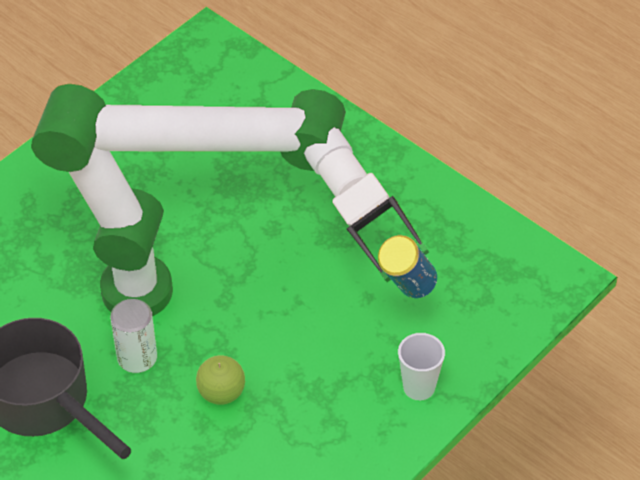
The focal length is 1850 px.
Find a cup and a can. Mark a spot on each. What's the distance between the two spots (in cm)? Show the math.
Cup: pixel (420, 364), depth ≈ 300.5 cm
Can: pixel (407, 267), depth ≈ 285.2 cm
Difference across the image ≈ 16.3 cm
Depth difference = 300.5 - 285.2 = 15.3 cm
Total distance = √(difference across the image² + depth difference²) = √(16.3² + 15.3²) = 22.4 cm
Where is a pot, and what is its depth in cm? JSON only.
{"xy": [46, 382], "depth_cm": 301.5}
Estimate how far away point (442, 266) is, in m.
3.17
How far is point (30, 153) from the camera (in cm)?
333.0
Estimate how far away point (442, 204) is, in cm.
325.1
